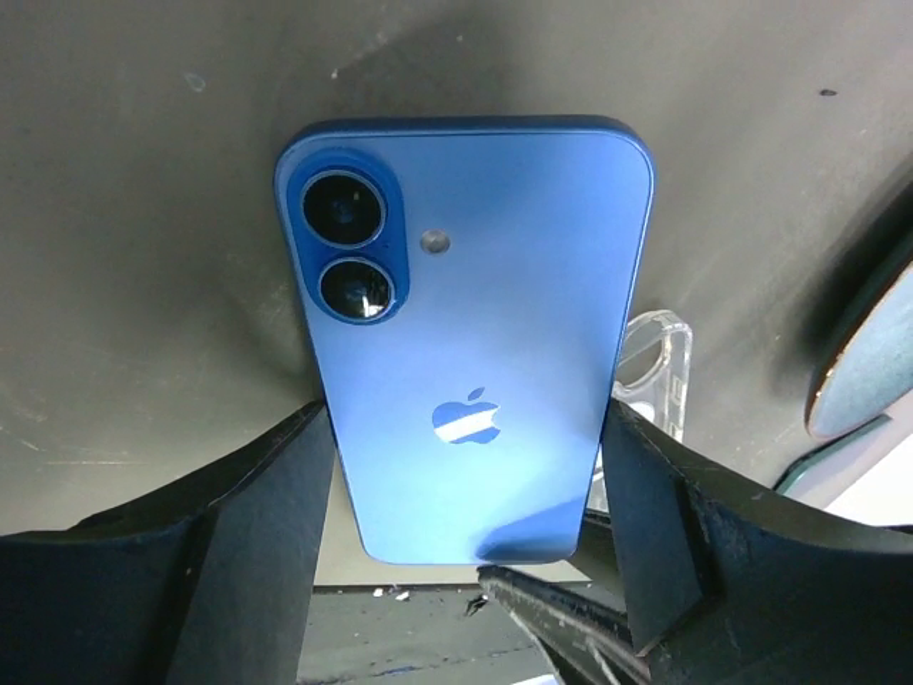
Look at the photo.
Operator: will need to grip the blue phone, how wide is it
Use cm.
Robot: Around 6.8 centimeters
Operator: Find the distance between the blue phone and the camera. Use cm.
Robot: Around 10.8 centimeters
